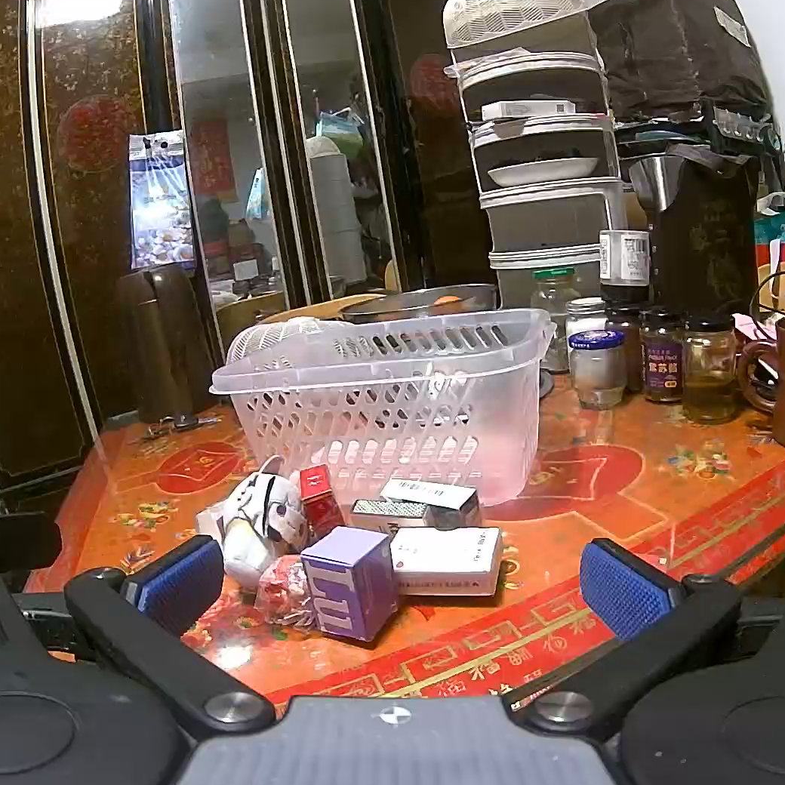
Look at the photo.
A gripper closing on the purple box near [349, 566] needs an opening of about 2.0in.
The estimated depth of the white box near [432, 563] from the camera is 13.1in.
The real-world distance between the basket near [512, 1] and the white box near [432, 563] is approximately 30.8in.
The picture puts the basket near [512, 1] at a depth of 25.9in.
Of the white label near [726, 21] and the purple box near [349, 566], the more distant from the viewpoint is the white label.
